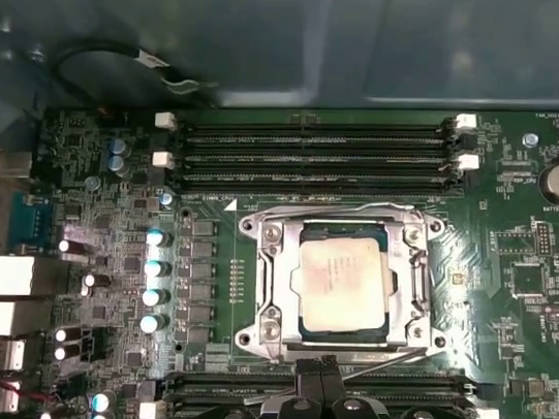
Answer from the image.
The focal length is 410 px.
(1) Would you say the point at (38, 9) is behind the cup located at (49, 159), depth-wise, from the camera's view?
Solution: Can't see any cup
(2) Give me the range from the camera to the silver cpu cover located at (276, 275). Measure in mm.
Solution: Approx. 196 millimetres
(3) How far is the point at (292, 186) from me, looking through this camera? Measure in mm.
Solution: Approx. 206 millimetres
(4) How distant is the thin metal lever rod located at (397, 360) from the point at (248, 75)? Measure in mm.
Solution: Approx. 153 millimetres
